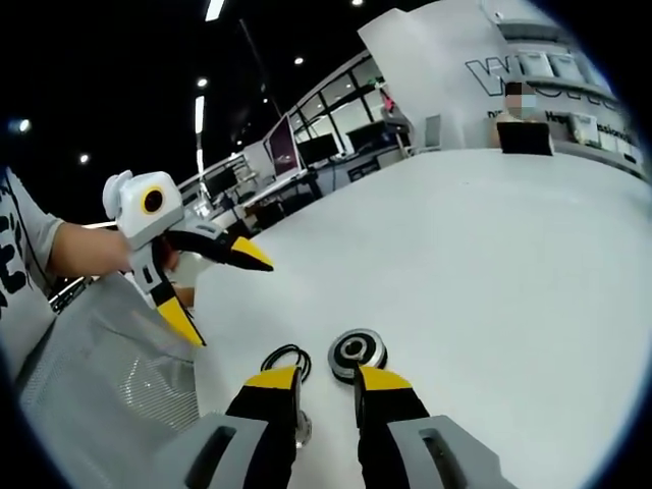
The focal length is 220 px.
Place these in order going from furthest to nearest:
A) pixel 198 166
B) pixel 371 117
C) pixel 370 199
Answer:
1. pixel 198 166
2. pixel 371 117
3. pixel 370 199

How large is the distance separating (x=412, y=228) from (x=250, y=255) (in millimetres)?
234

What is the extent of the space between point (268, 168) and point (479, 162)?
183.15 inches

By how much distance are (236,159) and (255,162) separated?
464 mm

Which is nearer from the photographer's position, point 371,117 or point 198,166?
point 371,117

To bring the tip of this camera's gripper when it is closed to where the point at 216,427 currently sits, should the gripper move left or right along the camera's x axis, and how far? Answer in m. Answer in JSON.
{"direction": "left", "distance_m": 0.039}

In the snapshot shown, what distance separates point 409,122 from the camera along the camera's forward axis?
189.9 centimetres

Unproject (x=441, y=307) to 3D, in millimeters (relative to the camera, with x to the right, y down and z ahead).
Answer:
(99, 41, 167)

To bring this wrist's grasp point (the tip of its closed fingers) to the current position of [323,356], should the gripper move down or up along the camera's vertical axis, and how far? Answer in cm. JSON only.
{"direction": "down", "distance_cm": 2.1}

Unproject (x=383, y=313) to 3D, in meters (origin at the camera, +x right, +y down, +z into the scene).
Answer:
(0.051, 0.049, 0.191)

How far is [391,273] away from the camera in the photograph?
9.33 inches

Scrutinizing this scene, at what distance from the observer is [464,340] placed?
5.12 inches

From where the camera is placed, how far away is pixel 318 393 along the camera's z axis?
141mm

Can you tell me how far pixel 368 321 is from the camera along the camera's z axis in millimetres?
189

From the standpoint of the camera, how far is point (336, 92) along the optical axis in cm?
291.3

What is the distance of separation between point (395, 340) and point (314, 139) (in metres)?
2.64

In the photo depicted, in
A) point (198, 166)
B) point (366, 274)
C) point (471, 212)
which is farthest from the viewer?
point (198, 166)

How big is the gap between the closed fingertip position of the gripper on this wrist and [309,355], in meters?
0.06

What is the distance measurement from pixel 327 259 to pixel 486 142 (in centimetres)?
232.6

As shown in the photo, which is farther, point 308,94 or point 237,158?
point 237,158

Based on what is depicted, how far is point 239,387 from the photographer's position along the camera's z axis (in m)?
0.17

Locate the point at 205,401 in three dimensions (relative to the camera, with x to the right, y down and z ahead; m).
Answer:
(-0.123, 0.143, 0.157)

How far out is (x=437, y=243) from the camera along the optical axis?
0.25 m

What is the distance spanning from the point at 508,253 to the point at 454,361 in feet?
0.49

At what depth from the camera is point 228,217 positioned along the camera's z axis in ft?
10.92

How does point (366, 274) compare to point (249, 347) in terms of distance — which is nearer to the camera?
point (249, 347)

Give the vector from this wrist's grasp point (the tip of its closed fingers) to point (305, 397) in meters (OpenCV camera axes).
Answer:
(-0.021, 0.044, 0.015)
